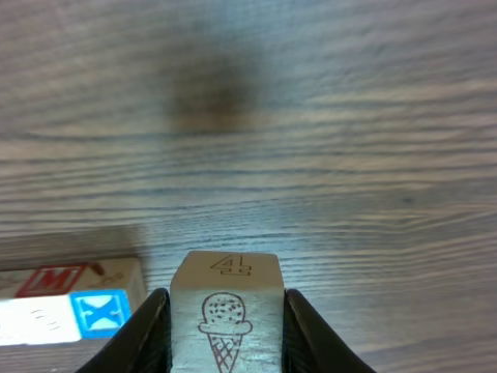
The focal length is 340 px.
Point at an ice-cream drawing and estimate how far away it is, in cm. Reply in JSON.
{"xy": [225, 325], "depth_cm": 8.8}
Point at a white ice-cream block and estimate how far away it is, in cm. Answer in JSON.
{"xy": [227, 284], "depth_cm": 8.9}
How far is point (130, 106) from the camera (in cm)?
16.8
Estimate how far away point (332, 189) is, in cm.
18.4
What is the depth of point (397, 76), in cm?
16.3
